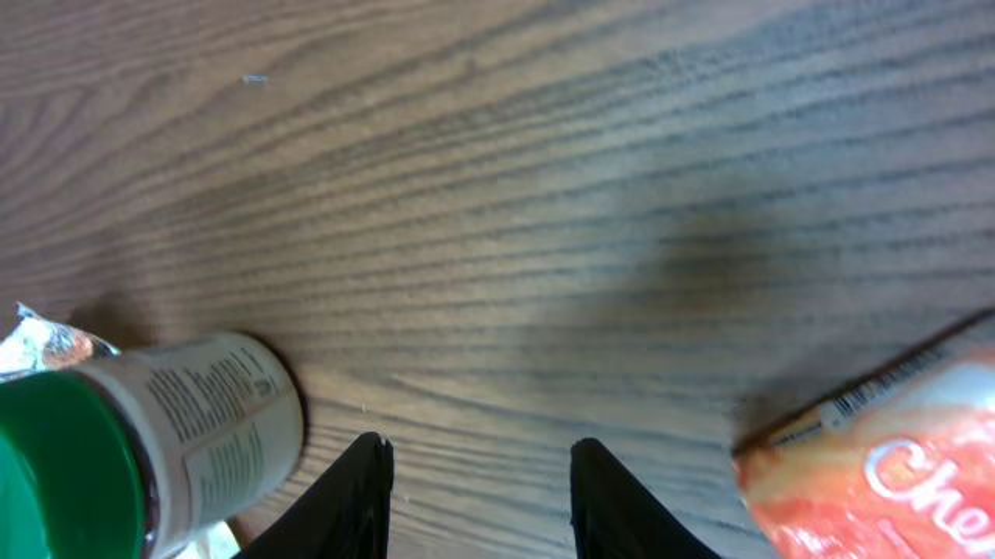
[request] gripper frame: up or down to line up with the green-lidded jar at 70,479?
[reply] Down.
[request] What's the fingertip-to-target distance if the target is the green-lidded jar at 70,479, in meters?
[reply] Approximately 0.107 meters.
